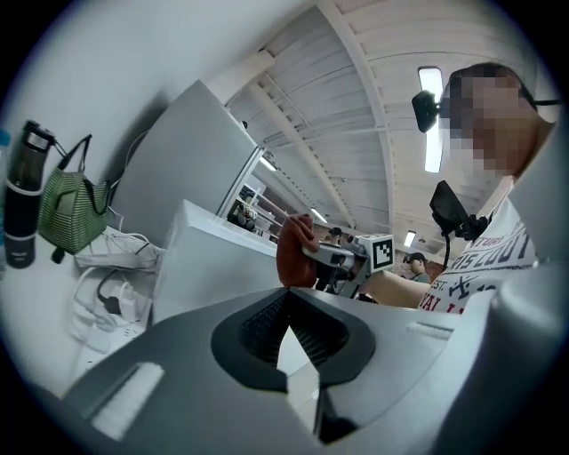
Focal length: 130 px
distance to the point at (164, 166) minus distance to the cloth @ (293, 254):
19 centimetres.
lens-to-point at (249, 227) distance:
220 centimetres.
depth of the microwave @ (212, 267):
20 centimetres.
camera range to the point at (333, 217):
445 centimetres.
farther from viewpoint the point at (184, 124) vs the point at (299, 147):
The point at (299, 147).
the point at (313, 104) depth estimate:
154 centimetres.
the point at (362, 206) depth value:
361 centimetres.
